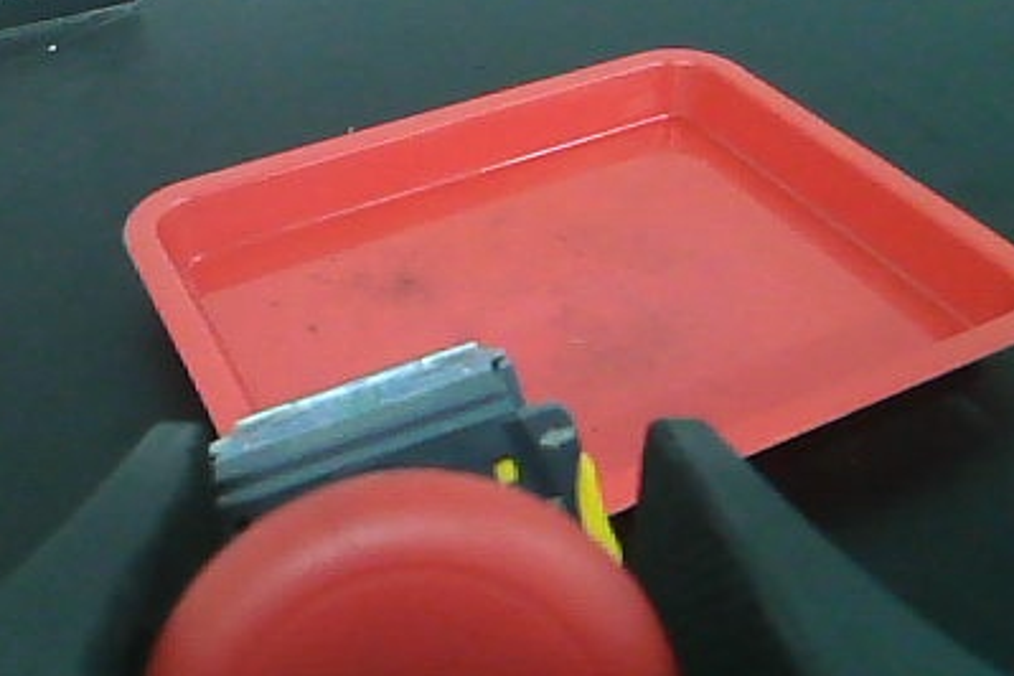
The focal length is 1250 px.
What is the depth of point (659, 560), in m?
0.11
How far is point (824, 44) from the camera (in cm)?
75.6
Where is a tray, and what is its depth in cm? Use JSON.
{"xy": [649, 224], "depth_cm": 60.3}
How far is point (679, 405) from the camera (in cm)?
50.1
